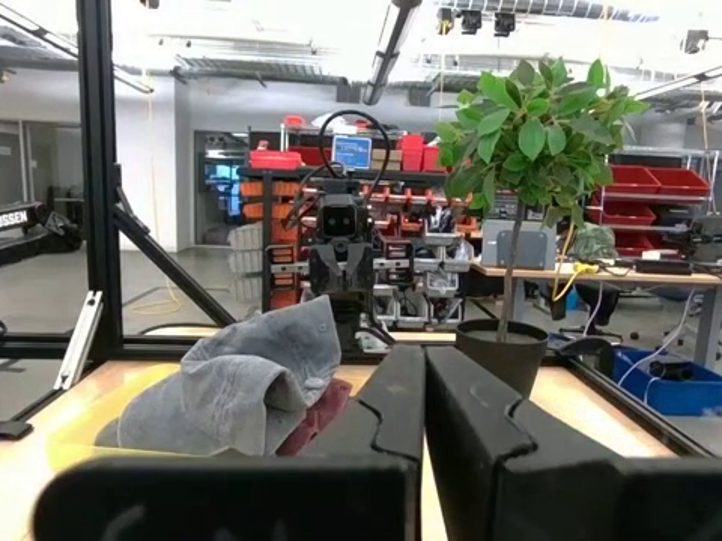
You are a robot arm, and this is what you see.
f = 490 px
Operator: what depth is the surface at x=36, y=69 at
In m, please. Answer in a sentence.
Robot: The camera is separated from the surface at x=36, y=69 by 4.800 m.
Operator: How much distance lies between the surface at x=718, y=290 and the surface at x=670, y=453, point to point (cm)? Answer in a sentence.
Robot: The real-world distance between the surface at x=718, y=290 and the surface at x=670, y=453 is approximately 260.6 cm.
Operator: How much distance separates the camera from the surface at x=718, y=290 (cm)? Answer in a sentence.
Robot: The range from the camera to the surface at x=718, y=290 is 256.2 cm.
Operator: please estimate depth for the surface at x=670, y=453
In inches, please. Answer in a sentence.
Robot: The surface at x=670, y=453 appears at a camera distance of 20.4 in.
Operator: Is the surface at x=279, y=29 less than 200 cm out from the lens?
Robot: no
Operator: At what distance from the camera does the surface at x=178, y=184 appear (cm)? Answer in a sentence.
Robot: From the lens, the surface at x=178, y=184 is about 511.4 cm away.
